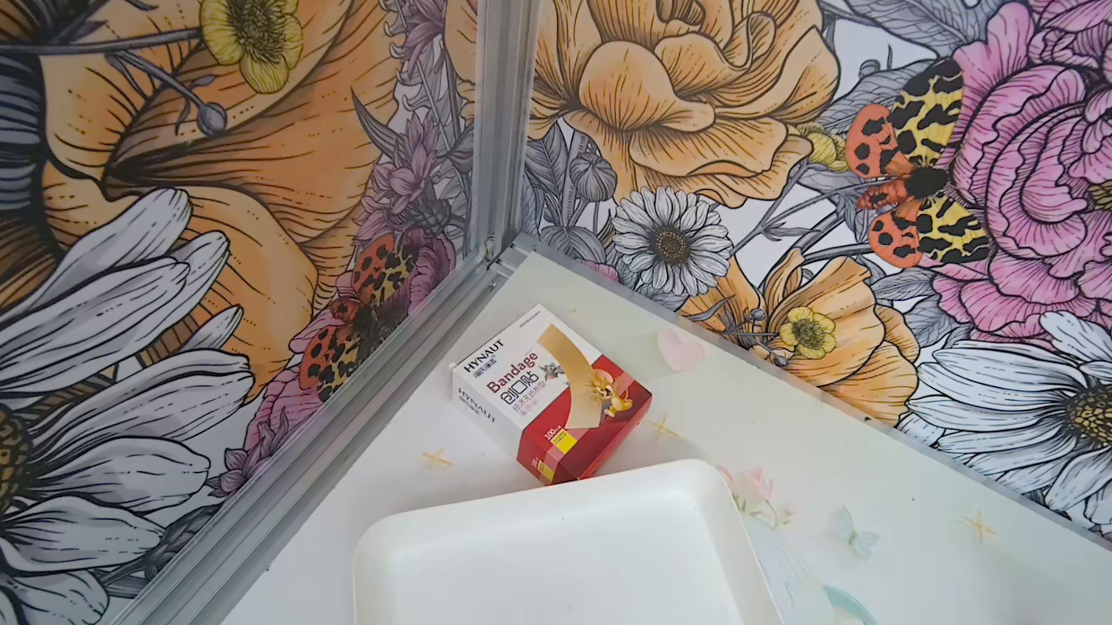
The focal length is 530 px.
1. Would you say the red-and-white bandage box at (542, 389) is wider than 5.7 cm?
Yes
